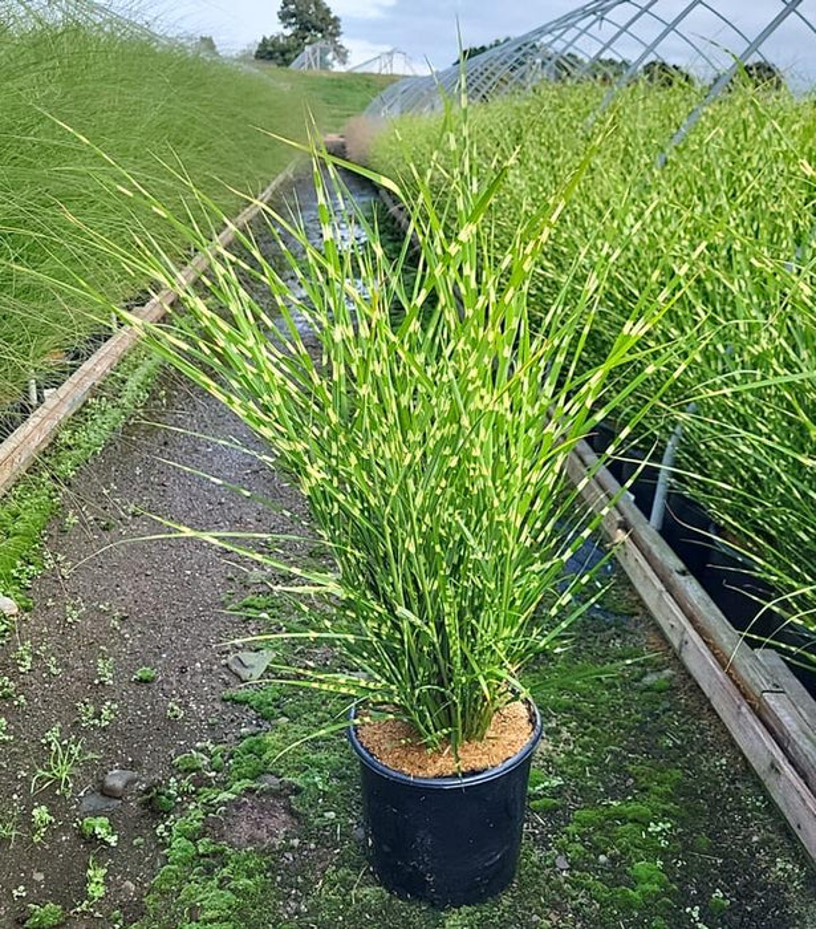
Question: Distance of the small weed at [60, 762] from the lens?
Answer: 98.1 inches

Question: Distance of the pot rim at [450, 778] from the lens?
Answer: 81.9 inches

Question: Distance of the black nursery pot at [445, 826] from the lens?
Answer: 83.1 inches

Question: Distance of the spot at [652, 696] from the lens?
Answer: 105.4 inches

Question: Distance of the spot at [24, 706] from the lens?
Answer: 103.7 inches

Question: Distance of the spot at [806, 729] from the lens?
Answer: 91.1 inches

